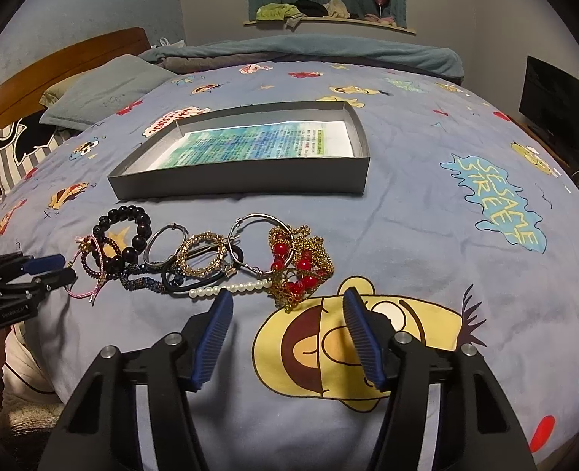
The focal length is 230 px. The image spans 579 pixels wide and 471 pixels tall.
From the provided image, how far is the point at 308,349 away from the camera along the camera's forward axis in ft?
0.41

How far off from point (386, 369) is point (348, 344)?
64 mm

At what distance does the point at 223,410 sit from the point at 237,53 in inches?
52.85

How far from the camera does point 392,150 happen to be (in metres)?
0.26

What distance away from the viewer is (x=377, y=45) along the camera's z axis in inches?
31.80

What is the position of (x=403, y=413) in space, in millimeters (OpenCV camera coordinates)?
(30, 47, 43)

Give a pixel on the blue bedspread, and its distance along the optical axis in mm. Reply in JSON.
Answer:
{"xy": [422, 222], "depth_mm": 171}

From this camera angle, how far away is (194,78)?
31.21 inches

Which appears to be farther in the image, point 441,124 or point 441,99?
point 441,99

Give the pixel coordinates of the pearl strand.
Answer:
(243,287)

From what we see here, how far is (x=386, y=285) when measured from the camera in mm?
141

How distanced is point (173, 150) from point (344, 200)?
0.927 ft

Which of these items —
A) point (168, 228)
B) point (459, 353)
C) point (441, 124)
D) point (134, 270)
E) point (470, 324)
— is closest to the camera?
point (459, 353)

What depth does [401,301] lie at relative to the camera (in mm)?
134

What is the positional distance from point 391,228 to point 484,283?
90 millimetres

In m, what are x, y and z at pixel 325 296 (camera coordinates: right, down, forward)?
(0.023, 0.038, 0.143)

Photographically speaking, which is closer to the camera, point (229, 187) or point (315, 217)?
point (315, 217)

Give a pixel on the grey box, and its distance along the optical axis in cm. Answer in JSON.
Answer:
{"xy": [236, 182], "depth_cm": 20.5}

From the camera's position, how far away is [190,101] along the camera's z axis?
544 mm

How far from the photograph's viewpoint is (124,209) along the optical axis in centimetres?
21.3
